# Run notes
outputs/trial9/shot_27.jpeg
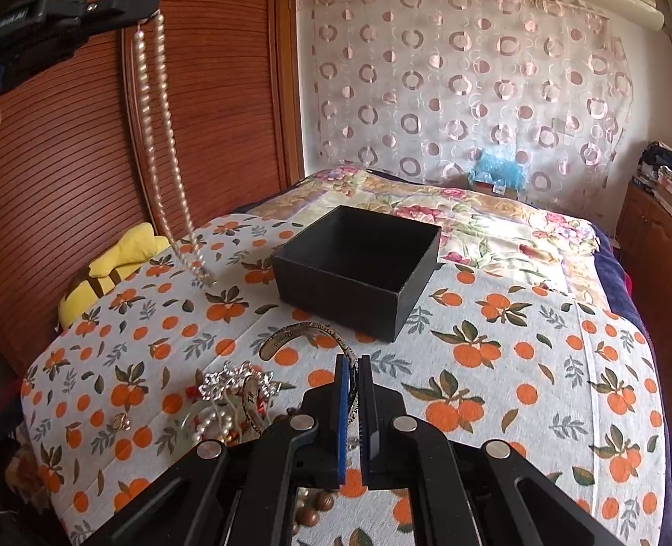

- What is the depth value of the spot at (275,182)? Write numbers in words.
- One hundred thirty-seven centimetres.
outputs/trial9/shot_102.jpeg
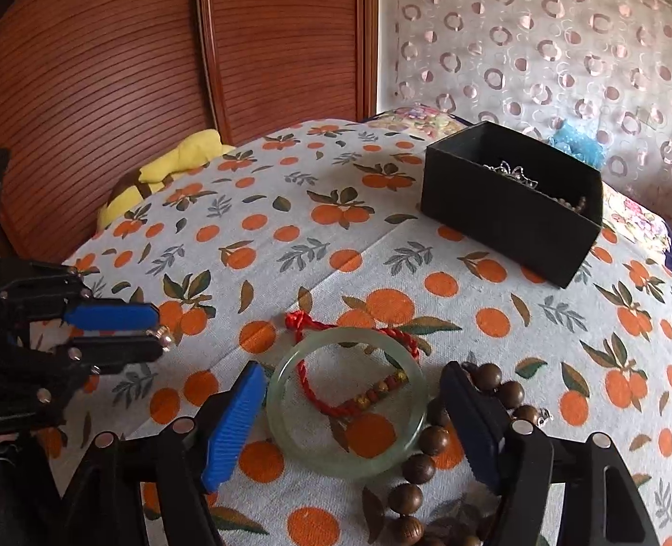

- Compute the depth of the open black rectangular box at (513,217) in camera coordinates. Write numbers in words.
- Sixteen centimetres.
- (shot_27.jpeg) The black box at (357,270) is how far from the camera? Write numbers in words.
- Thirty-four centimetres.
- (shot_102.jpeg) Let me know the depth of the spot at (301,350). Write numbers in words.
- Fourteen centimetres.
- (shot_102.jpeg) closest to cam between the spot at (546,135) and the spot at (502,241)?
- The spot at (502,241).
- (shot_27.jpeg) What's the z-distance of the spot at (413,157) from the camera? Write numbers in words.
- One hundred ninety-seven centimetres.
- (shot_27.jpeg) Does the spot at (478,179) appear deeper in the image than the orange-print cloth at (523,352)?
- Yes.
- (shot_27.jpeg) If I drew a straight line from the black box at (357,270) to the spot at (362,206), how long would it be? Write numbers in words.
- Ninety-four centimetres.
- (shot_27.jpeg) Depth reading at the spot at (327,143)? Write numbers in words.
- Two hundred twenty-two centimetres.
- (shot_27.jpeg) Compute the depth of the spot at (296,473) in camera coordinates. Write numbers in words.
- Six centimetres.
